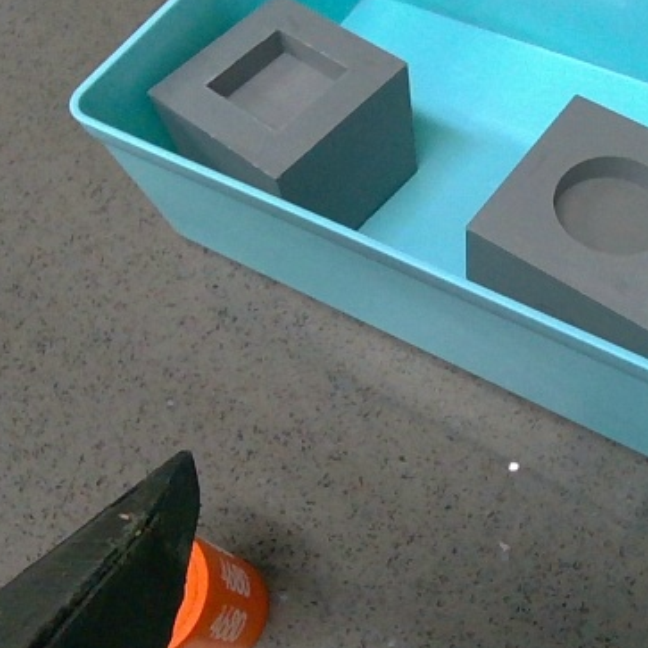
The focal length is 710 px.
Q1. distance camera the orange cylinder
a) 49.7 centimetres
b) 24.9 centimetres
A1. b

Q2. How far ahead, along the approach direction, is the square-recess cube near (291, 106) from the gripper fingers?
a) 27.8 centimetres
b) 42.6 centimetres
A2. a

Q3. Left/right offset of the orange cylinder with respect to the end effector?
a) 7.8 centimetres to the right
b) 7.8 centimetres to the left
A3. b

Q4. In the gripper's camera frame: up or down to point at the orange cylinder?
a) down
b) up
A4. a

